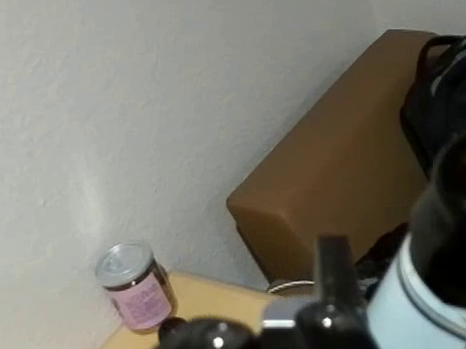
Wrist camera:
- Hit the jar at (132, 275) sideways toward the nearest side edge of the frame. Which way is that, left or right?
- left
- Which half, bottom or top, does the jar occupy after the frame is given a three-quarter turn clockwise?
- bottom
